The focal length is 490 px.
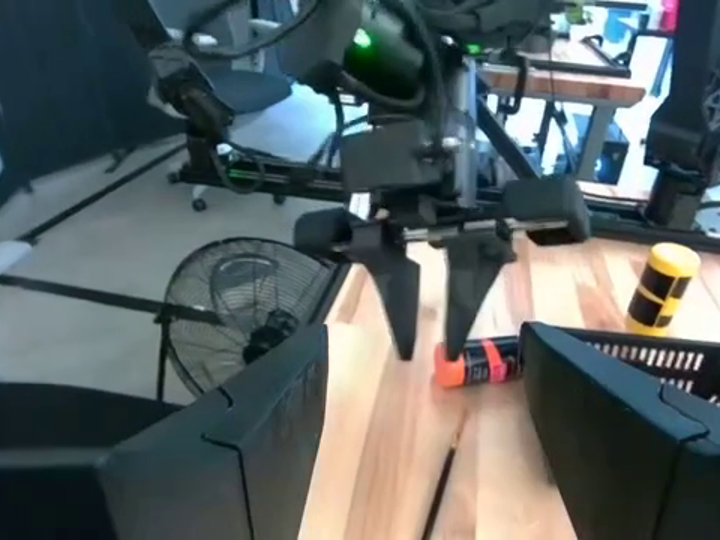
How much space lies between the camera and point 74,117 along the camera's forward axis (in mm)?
2643

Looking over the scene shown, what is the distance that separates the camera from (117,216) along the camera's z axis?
2.317 m

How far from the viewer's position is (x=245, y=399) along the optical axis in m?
0.072

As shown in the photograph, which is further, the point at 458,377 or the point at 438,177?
the point at 458,377

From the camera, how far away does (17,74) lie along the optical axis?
2324mm

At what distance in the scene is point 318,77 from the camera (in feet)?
0.875

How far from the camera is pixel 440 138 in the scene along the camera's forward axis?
0.847 ft

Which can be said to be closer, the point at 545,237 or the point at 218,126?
the point at 545,237

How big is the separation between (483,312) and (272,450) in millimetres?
401

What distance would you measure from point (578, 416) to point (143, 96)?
3.388m

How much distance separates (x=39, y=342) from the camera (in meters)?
1.585

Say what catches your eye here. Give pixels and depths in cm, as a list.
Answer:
- orange tube [479, 362]: 35.6 cm

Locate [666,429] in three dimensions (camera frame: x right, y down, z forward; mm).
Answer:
(41, 21, 62)

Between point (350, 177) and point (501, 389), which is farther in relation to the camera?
point (501, 389)

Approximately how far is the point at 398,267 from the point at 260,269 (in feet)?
2.792

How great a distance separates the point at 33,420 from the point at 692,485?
2.076 feet

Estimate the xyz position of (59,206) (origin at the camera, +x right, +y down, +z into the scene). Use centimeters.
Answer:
(-142.8, -30.4, 240.4)

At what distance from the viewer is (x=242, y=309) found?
117.8 centimetres
